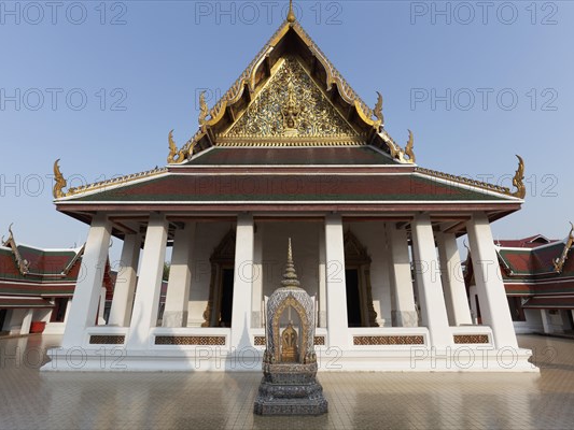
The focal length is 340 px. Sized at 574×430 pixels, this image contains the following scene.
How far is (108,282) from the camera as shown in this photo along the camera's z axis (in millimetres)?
18228

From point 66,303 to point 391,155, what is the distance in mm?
17433

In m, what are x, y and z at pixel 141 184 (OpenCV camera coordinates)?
(-3.75, -0.80, 9.07)

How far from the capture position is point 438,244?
418 inches

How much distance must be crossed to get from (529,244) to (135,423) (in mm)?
23578

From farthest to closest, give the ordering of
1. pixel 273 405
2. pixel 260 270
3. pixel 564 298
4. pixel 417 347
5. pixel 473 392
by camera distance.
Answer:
1. pixel 564 298
2. pixel 260 270
3. pixel 417 347
4. pixel 473 392
5. pixel 273 405

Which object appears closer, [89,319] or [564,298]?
[89,319]

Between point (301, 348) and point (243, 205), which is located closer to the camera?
point (301, 348)

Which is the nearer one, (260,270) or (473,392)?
(473,392)

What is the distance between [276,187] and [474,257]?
5155mm

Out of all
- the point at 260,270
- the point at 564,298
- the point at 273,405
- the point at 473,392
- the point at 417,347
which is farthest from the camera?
the point at 564,298

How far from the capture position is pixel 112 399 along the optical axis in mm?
5509

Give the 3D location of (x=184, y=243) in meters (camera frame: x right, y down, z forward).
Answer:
(-2.96, 0.82, 10.13)

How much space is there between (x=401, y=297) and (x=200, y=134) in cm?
747

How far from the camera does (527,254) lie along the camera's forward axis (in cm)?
1613

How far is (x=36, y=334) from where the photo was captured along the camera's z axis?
16.2m

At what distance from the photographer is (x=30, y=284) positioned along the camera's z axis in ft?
51.5

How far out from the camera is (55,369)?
7656 millimetres

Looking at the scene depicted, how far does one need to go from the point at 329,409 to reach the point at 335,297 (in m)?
3.12

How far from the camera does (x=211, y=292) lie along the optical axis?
10498 millimetres

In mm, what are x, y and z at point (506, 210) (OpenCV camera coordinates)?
(5126, -118, 7833)

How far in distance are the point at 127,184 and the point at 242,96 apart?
4.64 meters

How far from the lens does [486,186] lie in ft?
26.9
